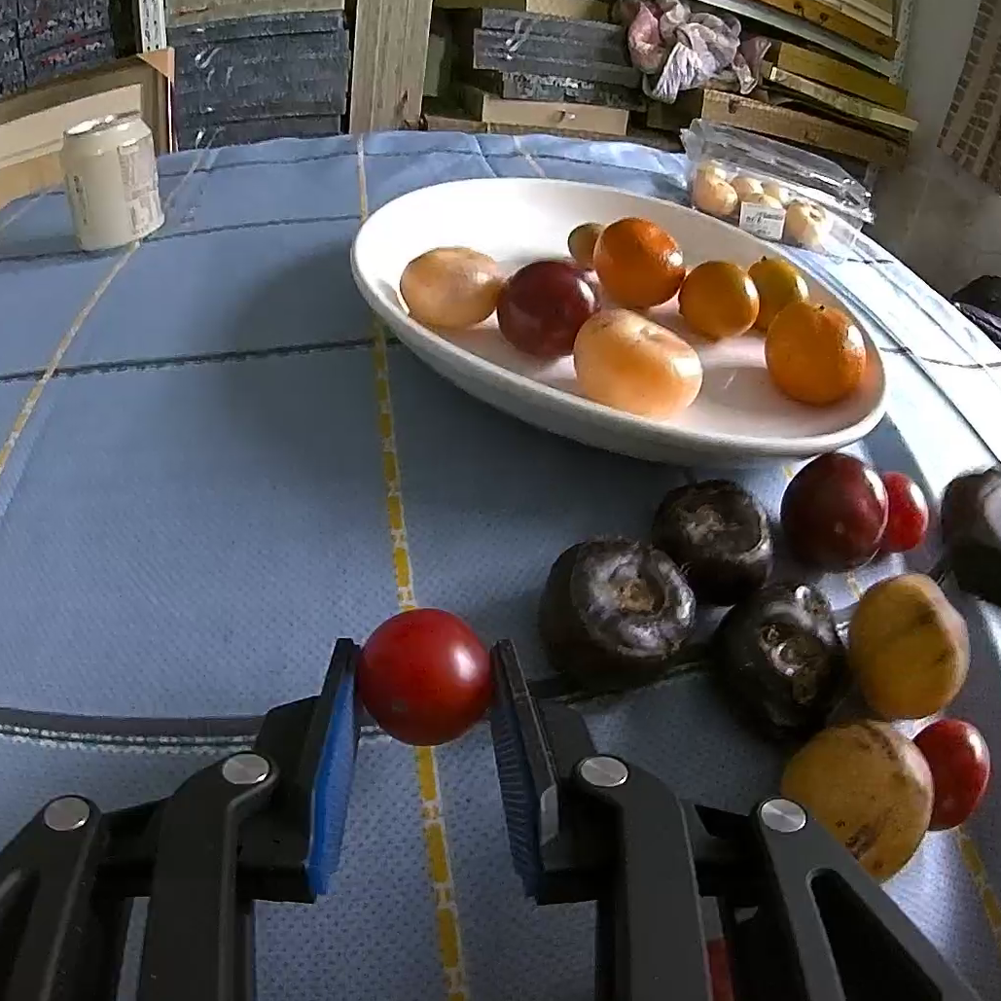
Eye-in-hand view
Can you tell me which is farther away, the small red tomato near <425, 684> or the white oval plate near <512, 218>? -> The white oval plate.
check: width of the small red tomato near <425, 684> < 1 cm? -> No.
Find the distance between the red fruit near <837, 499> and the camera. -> 16.1 cm.
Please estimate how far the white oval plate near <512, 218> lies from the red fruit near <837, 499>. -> 25.0 cm.
